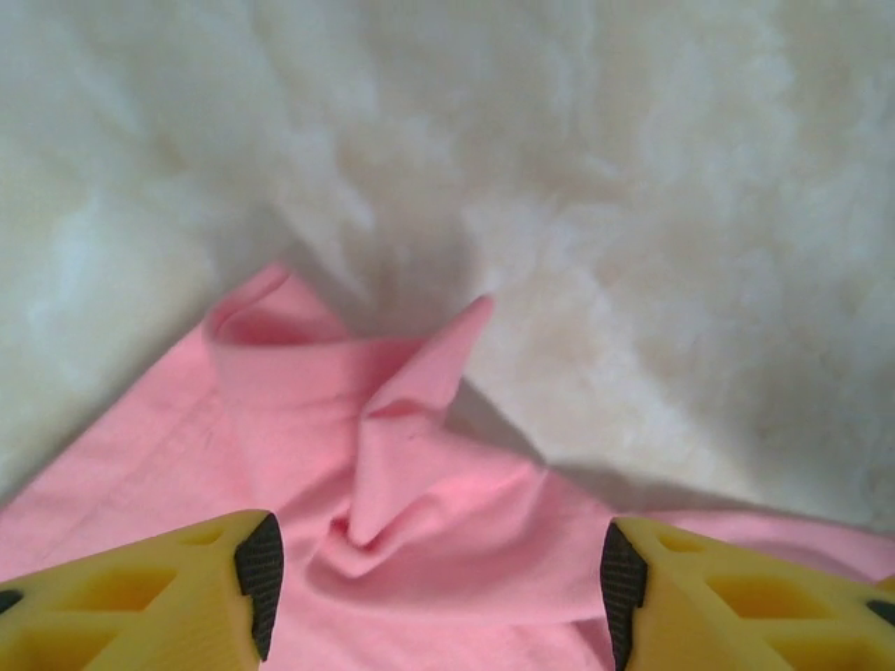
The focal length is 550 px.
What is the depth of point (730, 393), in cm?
22.8
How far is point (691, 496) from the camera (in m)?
0.231
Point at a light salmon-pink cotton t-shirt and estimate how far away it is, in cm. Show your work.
Location: (442, 551)
Opposite edges: (45, 469), (548, 469)
Size in pixels = 548 − 45 = 503 px
True size ≈ 15.5 cm
Distance from the camera = focal length × true size / size in pixels = 550 × 15.5 / 503 = 16.9 cm
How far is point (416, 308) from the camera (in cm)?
17.7
